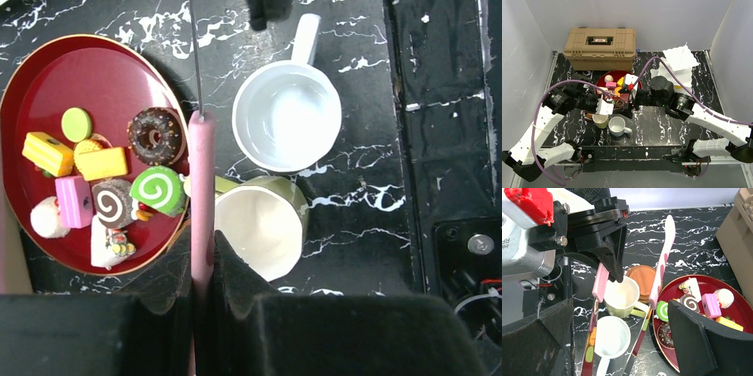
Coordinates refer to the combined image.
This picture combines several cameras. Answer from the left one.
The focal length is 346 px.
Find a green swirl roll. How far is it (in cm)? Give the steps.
Location: (158, 191)
Endpoints: (152, 208), (171, 169)
Apparent span = sqrt((171 - 152)**2 + (208 - 169)**2) = 43 px
Physical span ~ 4.8 cm
Distance from the camera = focal length * physical span / apparent span = 346 * 4.8 / 43 = 38.6 cm
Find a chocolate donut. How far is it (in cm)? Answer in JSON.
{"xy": [154, 136], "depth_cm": 40.3}
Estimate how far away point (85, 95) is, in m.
0.44
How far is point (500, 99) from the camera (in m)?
0.29
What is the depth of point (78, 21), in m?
0.43
